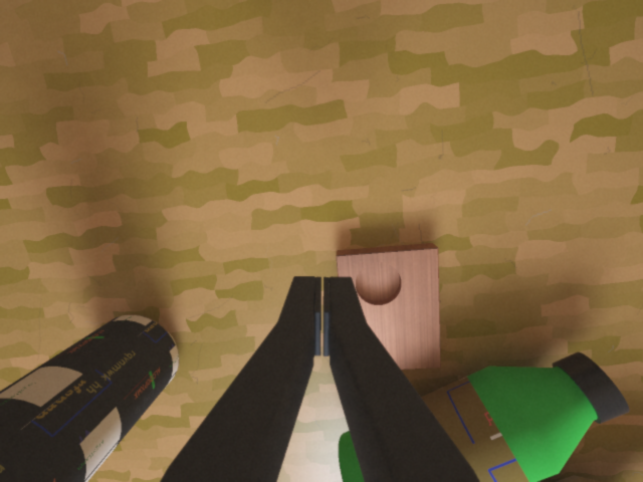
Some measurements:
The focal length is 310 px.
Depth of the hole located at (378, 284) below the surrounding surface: 0.6 cm
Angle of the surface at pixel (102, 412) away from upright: 0 deg
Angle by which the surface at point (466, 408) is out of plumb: 19 deg
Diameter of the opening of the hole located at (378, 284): 2.5 cm
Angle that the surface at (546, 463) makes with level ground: 4 deg
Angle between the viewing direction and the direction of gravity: 13 deg
